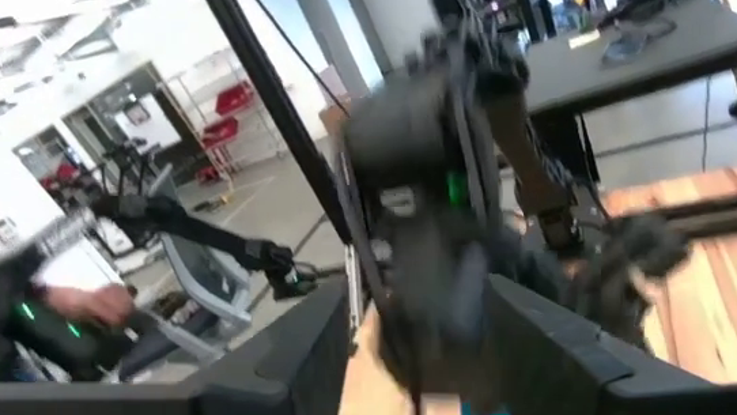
How far apart, point to point, are the surface at (445, 256) and the surface at (321, 223)? Roughly is fine. Spell it out. -> eleven feet
depth from camera for the surface at (117, 29)
Roughly is fine. Spell it out. -> sixteen feet
From where the camera sits, does the surface at (222, 125) lie nearer than the surface at (445, 256)? -> no
Estimate how far from the lens the surface at (321, 223) is. Roughly is fine. Spell it out. -> twelve feet
Compute the depth of the surface at (37, 63) in camera coordinates. Roughly is fine. Spell it out. -> fifteen feet
How far is the surface at (369, 380) from me, looking through this camera? Roughly is fine. Spell it out. -> two feet
